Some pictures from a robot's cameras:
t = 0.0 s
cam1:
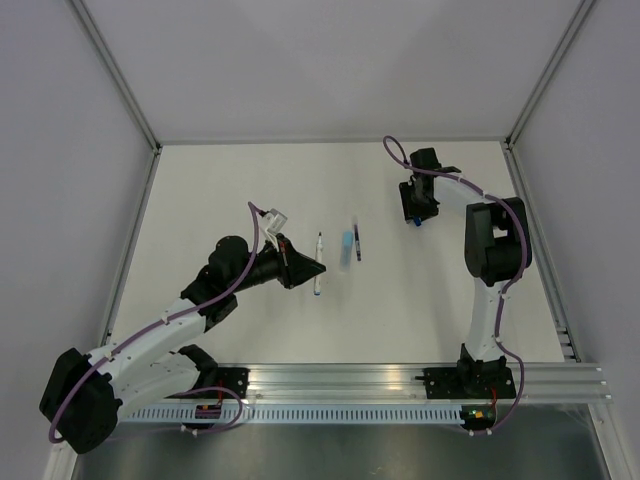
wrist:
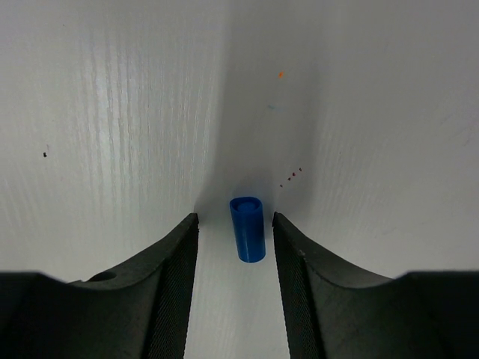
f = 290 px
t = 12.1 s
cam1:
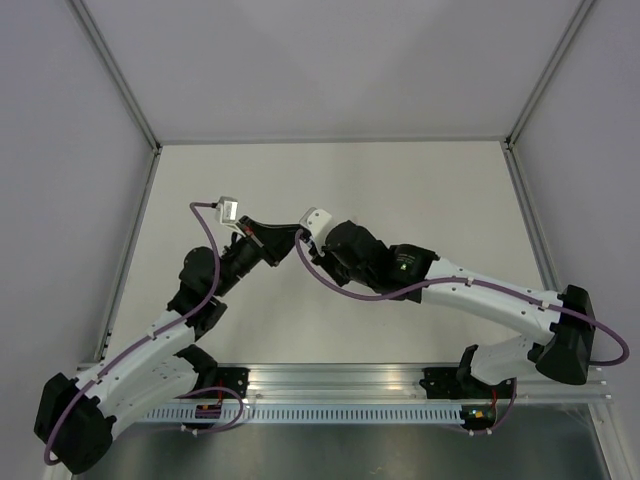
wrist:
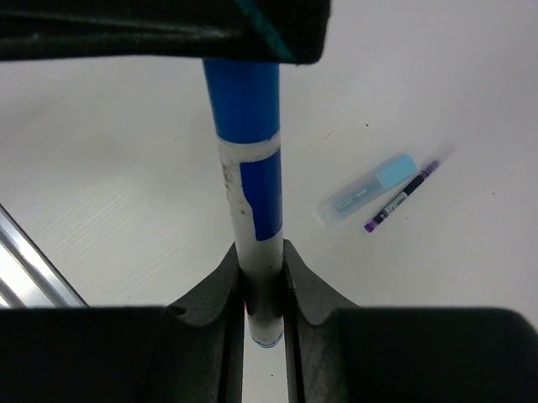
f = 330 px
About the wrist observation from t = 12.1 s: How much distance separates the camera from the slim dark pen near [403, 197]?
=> 14.1 inches.
